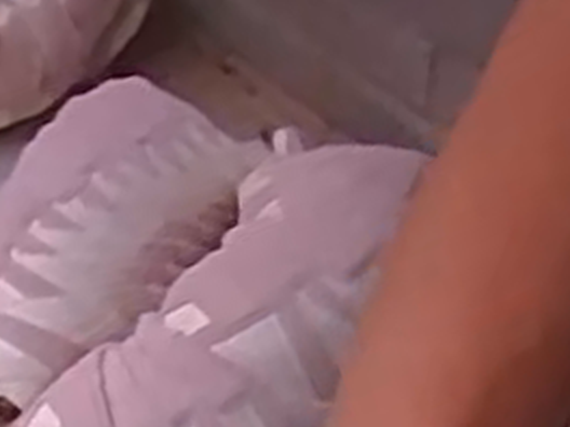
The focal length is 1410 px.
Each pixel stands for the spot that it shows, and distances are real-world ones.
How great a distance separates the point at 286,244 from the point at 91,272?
127 mm

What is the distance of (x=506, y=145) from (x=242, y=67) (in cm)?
99.9

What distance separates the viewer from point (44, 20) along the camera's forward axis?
1195mm

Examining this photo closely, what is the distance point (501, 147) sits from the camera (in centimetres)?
35.5

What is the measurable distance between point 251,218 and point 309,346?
12.5cm

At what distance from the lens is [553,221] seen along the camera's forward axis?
1.120ft

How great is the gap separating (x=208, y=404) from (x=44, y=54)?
488mm

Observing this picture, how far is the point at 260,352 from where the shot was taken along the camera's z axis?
0.802 metres

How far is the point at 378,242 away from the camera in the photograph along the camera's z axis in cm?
86.1

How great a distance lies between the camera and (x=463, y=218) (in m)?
0.350

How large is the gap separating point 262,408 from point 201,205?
197mm

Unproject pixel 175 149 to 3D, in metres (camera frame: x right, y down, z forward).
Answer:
(-0.074, -0.043, 0.954)

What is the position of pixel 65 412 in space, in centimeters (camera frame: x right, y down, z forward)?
(-12.8, 11.7, 81.2)

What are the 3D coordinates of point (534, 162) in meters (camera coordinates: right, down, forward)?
(0.059, -0.012, 0.346)

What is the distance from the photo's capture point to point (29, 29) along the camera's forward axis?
118.3cm

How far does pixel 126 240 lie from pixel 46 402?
130mm

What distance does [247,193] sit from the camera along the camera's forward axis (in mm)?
924

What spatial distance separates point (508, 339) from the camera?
0.332 metres
